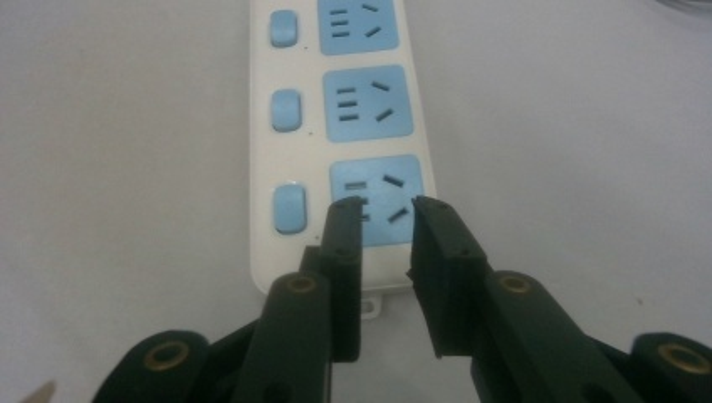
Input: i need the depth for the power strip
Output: 14.4 centimeters.
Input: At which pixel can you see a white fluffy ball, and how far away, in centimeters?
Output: I don't see any white fluffy ball in this image.
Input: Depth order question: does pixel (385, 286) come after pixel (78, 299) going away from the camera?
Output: No.
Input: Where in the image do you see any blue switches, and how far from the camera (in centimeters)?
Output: (286, 205), 13.7 centimeters
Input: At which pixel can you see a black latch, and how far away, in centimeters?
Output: I don't see the black latch anywhere in the frame.
